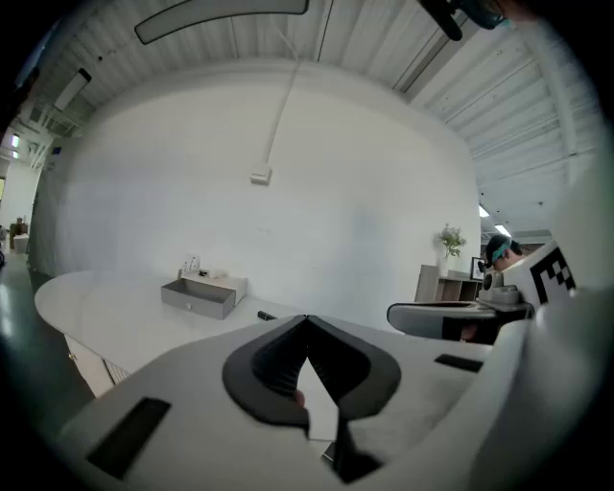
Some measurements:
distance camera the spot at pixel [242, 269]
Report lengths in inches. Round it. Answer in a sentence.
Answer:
From where the picture was taken, the spot at pixel [242, 269] is about 25 in away.
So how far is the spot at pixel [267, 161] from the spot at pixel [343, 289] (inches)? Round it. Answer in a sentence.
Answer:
From the spot at pixel [267, 161] to the spot at pixel [343, 289] it is 29 in.
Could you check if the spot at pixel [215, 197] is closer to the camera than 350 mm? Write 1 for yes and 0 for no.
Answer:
0
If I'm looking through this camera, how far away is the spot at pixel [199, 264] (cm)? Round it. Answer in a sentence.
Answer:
The distance between the lens and the spot at pixel [199, 264] is 60 cm.
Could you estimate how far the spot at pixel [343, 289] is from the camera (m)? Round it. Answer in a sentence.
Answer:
The z-distance from the camera to the spot at pixel [343, 289] is 0.69 m.
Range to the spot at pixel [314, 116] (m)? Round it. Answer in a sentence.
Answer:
The spot at pixel [314, 116] appears at a camera distance of 0.69 m.
